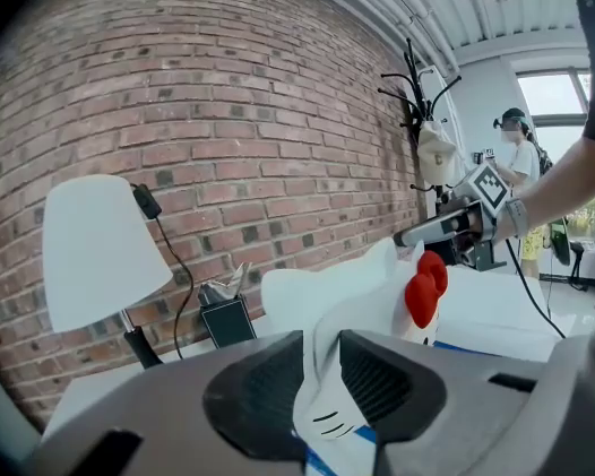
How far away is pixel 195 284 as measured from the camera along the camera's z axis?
0.396 m

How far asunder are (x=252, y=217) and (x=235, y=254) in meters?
0.110

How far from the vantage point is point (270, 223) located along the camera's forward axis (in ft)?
1.631

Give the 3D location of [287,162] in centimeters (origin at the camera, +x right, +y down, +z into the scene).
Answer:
(-3.4, -23.7, 51.8)

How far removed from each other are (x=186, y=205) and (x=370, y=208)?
696 mm

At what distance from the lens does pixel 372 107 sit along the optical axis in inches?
29.35

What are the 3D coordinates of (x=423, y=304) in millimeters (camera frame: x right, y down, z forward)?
(113, 60, 122)

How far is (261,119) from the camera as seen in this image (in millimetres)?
468

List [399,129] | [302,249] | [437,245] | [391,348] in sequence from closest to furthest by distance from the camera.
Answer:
[391,348] → [437,245] → [302,249] → [399,129]

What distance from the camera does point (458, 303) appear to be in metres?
0.293

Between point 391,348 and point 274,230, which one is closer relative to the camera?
point 391,348

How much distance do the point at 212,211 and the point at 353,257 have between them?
53.8cm

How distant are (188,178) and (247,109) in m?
0.264

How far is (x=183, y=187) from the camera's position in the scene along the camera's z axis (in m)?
0.381

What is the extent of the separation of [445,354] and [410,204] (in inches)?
45.48

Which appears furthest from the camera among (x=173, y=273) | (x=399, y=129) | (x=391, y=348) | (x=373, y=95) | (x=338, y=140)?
(x=399, y=129)

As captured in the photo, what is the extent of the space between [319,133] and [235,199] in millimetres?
389

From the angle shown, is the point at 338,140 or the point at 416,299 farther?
the point at 338,140

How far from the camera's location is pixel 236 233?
450 millimetres

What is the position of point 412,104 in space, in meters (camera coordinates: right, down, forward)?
(0.484, -0.613, 0.554)

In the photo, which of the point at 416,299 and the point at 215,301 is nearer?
the point at 416,299

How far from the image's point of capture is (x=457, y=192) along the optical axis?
0.661 feet

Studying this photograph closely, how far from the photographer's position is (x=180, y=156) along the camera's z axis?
371mm
